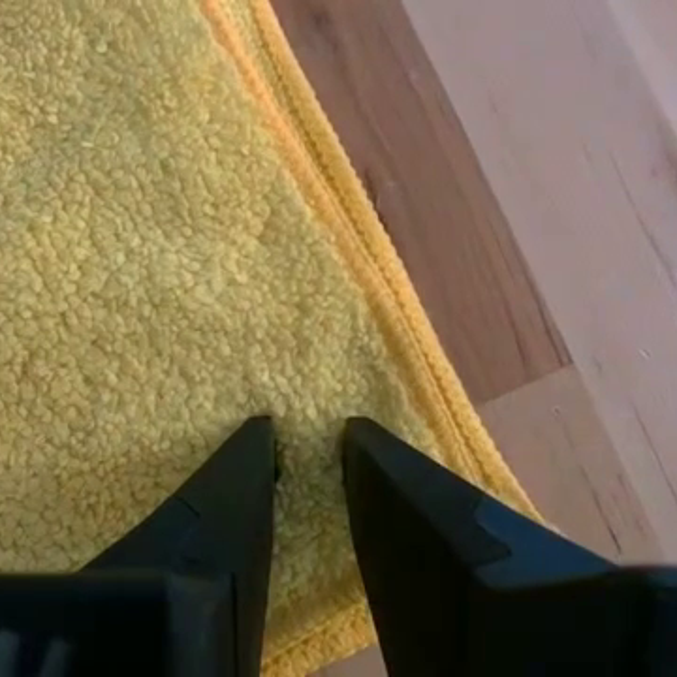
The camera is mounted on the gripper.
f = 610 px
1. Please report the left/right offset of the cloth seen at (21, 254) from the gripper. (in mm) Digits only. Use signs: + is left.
+50
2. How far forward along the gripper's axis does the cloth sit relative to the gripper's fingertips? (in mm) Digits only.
6
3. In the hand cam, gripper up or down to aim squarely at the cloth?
up
